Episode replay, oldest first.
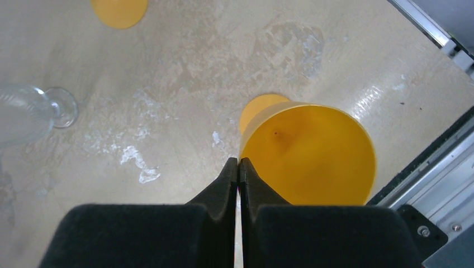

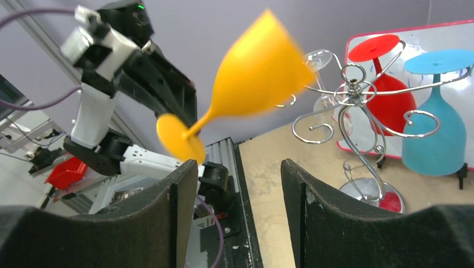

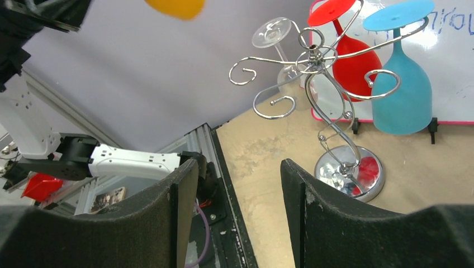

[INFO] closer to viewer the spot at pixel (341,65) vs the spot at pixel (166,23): The spot at pixel (341,65).
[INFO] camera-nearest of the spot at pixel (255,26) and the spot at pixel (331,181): The spot at pixel (331,181).
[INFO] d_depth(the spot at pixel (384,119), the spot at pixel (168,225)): 276 mm.
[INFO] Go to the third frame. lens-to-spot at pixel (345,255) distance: 60 mm.
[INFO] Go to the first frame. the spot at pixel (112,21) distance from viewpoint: 298 mm.
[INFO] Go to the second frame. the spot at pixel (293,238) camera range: 113 mm.
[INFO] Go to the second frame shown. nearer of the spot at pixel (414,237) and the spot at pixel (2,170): The spot at pixel (414,237).
